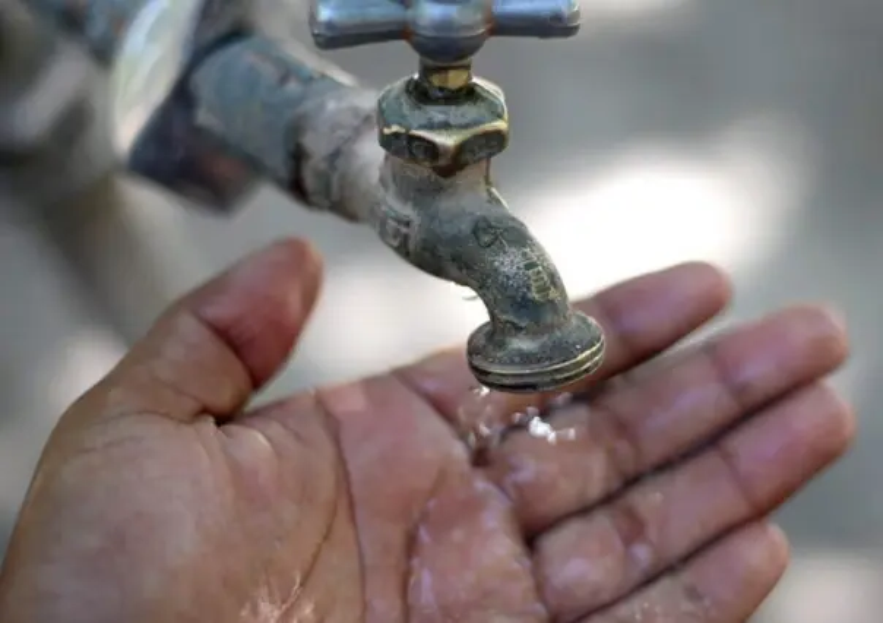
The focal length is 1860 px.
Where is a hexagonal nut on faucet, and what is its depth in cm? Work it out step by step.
Pixel: (443, 126)
Endpoints: (377, 125), (508, 127)
Span in the image = √((508 - 377)² + (127 - 125)²) = 131 px
Real span ≈ 2.8 cm
Depth = focal length · real span / span in the image = 1860 · 2.8 / 131 = 39.8 cm
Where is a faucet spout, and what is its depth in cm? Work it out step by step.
Pixel: (494, 272)
Endpoints: (395, 158), (573, 378)
Span in the image = √((573 - 395)² + (378 - 158)²) = 283 px
Real span ≈ 6.1 cm
Depth = focal length · real span / span in the image = 1860 · 6.1 / 283 = 40.1 cm
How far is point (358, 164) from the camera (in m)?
0.44
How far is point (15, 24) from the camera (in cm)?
57.4
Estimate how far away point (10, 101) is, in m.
0.59
